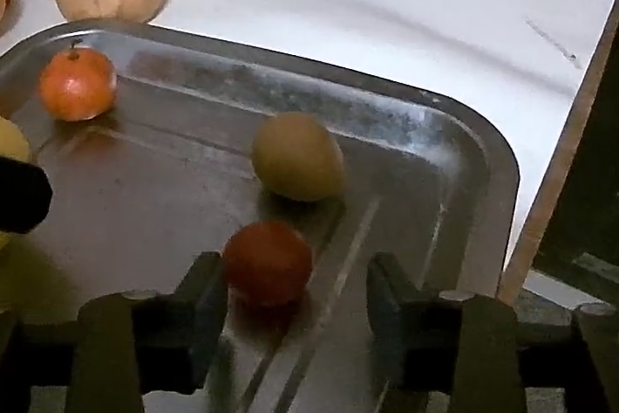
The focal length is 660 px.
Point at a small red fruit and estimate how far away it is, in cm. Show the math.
Location: (268, 262)
Endpoints: (267, 221), (267, 308)
Size in the image = 308 - 221 = 87 px
Actual size ~ 2.3 cm
Distance from the camera = focal length * actual size / size in the image = 660 * 2.3 / 87 = 17.4 cm
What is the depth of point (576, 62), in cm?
31.2
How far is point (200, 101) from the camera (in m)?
0.253
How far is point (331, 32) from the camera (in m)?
0.302
